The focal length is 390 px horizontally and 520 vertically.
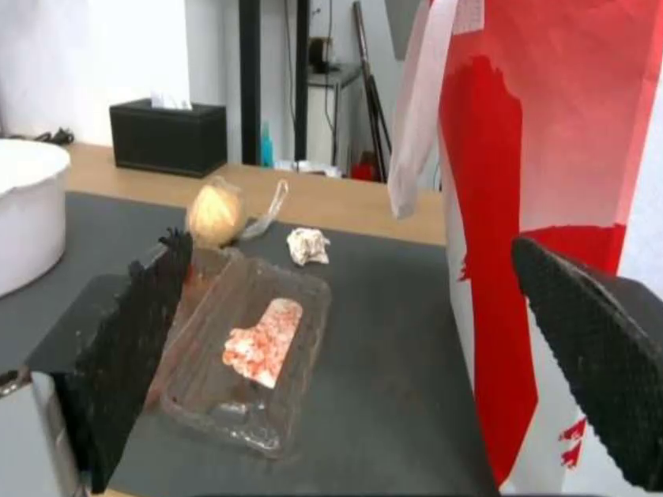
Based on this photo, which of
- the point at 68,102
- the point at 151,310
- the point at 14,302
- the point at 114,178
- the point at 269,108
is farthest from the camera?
the point at 269,108

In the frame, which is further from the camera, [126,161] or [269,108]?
[269,108]

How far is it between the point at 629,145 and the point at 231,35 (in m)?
1.009

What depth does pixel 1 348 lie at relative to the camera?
0.349 meters

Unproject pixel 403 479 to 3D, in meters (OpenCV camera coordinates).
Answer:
(0.051, 0.124, 0.278)

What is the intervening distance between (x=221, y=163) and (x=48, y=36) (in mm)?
481

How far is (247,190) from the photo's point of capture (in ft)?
2.398

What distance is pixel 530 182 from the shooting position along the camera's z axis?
207 millimetres

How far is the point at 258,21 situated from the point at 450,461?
87.9cm

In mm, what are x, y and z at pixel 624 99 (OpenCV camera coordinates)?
(128, -49, 170)

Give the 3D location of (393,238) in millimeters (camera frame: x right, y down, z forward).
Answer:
(95, -13, 594)

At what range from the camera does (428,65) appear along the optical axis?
0.766 ft

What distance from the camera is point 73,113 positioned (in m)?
0.916

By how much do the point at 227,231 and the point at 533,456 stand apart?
0.404 m

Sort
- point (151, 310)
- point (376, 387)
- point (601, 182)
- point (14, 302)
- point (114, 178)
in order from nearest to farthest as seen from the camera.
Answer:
point (151, 310) < point (601, 182) < point (376, 387) < point (14, 302) < point (114, 178)

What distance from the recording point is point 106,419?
0.079 m

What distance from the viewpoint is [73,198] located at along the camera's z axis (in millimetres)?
632

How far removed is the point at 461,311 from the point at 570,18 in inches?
6.11

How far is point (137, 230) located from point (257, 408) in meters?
0.356

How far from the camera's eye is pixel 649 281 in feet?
0.583

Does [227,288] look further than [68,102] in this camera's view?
No

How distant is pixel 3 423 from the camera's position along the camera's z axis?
0.203ft

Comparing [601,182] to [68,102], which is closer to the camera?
[601,182]
